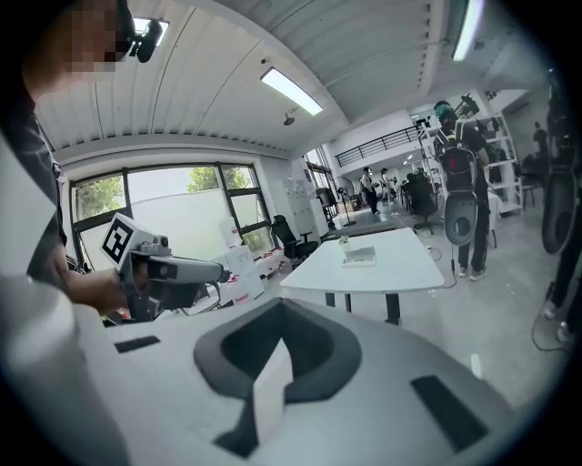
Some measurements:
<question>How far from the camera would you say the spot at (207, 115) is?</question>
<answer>The range from the camera to the spot at (207, 115) is 148.0 cm.</answer>
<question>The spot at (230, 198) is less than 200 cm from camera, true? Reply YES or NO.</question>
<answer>NO</answer>
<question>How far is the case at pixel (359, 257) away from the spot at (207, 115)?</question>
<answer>The estimated distance from the spot at (207, 115) to the case at pixel (359, 257) is 252.2 cm.</answer>
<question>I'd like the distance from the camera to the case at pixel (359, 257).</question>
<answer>Seen from the camera, the case at pixel (359, 257) lies at a depth of 64.3 cm.</answer>
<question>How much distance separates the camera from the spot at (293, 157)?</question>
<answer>The z-distance from the camera to the spot at (293, 157) is 375.1 cm.</answer>
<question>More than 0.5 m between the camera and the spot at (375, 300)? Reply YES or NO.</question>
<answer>YES</answer>
